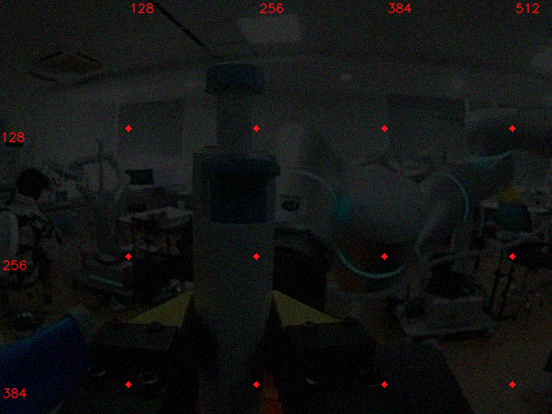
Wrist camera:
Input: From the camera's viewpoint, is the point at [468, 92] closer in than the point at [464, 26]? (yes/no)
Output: no
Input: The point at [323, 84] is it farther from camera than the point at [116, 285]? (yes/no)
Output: yes
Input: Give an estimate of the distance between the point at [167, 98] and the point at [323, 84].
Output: ~289 centimetres
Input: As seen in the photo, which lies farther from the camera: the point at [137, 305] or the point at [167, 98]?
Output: the point at [167, 98]
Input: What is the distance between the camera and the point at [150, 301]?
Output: ~243 centimetres
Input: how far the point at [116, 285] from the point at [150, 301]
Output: ~32 centimetres
